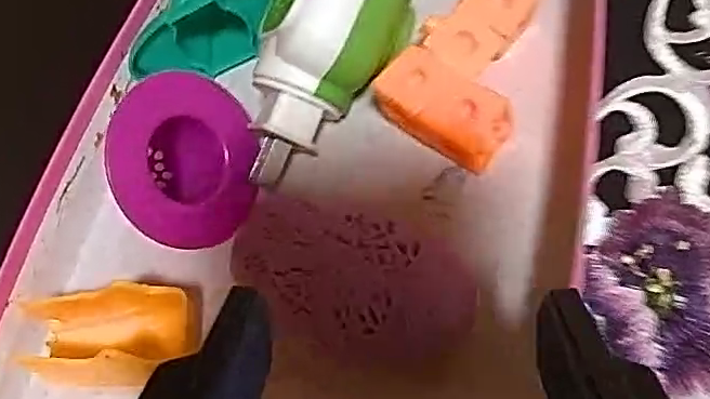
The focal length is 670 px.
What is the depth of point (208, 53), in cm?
26.1
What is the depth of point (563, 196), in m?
0.19
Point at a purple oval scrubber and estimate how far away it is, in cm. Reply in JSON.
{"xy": [366, 287], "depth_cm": 15.6}
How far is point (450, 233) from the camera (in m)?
0.19
